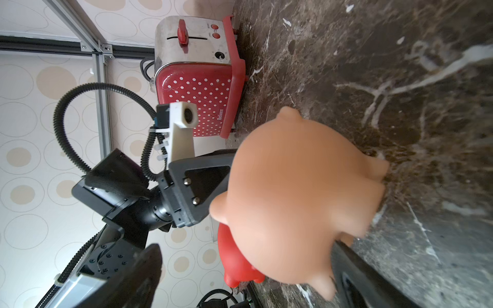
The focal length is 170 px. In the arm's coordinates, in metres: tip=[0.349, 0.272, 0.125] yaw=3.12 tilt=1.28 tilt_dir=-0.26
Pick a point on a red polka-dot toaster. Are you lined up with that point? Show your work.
Red polka-dot toaster: pixel (199, 65)
Spot straight below the gripper: (391, 216)
Gap right in the picture ≈ -0.295 m
Gap up in the picture ≈ 0.149 m
Picture right, in the arm's axes = (cos(yaw), sin(yaw)) = (cos(3.12), sin(3.12)) = (-1.000, 0.022)
Picture up, in the arm's axes = (-sin(yaw), cos(yaw)) = (-0.022, -1.000)
Move = gap right × picture right + gap up × picture up = -0.295 × (-1.000, 0.022) + 0.149 × (-0.022, -1.000) = (0.292, -0.155) m
Target = tip + move = (0.349, 0.272) + (0.292, -0.155) = (0.641, 0.117) m
Length of the move = √(0.292² + (-0.155)²) = 0.331 m
Lined up (within 0.02 m)? 0.331 ≥ 0.02, so no
